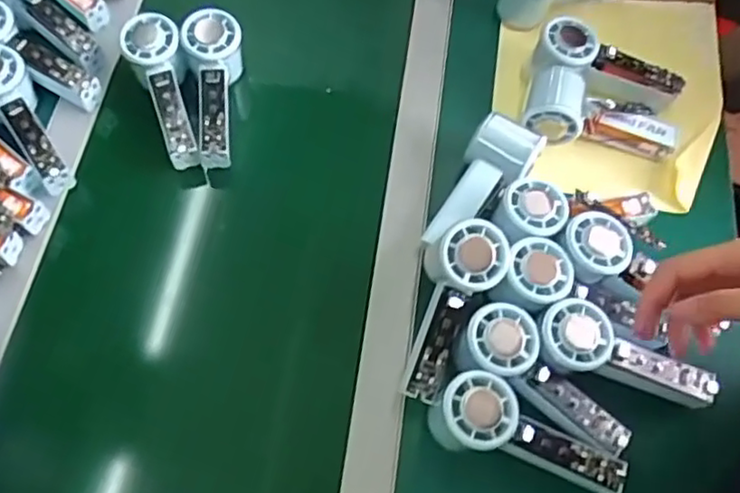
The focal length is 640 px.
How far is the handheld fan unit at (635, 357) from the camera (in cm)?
52.7
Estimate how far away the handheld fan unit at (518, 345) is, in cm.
50.6
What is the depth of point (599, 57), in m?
0.638
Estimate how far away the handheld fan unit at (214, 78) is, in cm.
64.0
